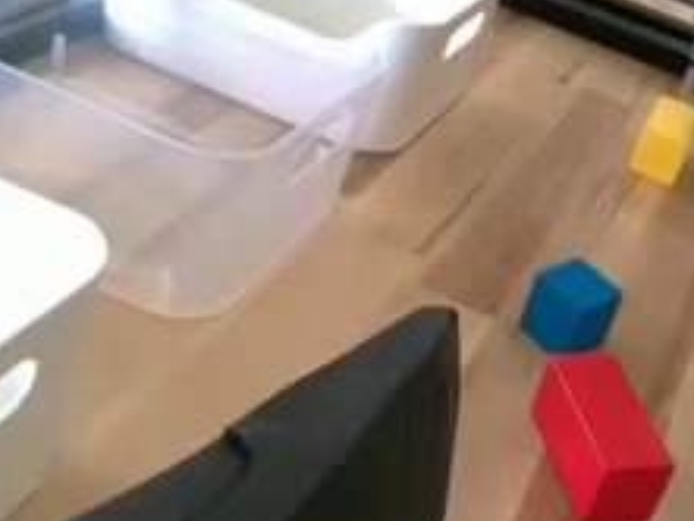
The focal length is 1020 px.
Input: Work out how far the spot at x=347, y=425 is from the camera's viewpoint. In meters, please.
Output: 0.080 meters.
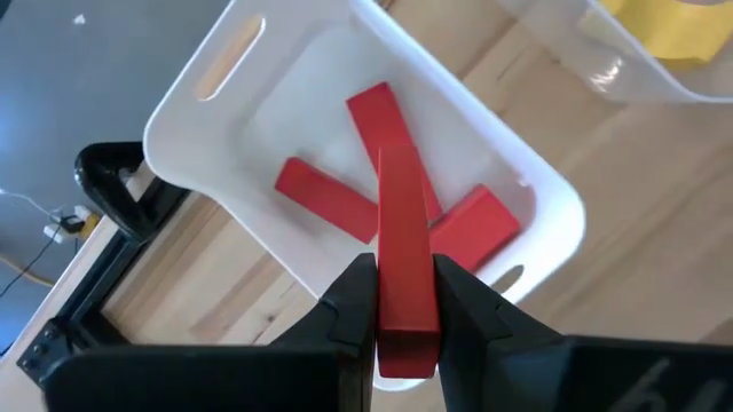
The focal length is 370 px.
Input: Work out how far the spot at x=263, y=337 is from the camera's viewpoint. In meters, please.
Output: 0.296 meters.
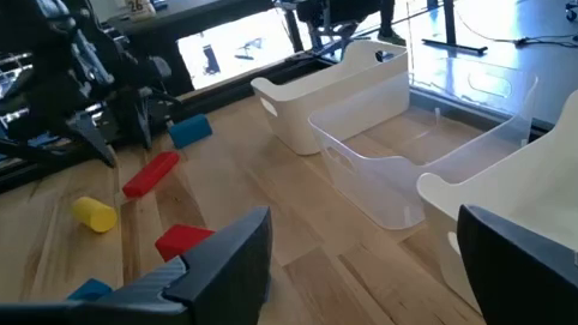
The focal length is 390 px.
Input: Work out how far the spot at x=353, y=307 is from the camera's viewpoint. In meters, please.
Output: 0.280 meters.
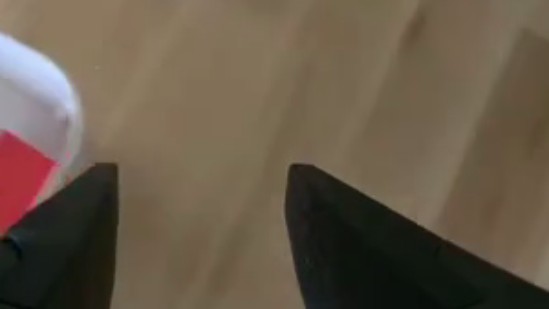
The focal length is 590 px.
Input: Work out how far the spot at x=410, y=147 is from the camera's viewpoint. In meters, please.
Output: 0.269 meters.
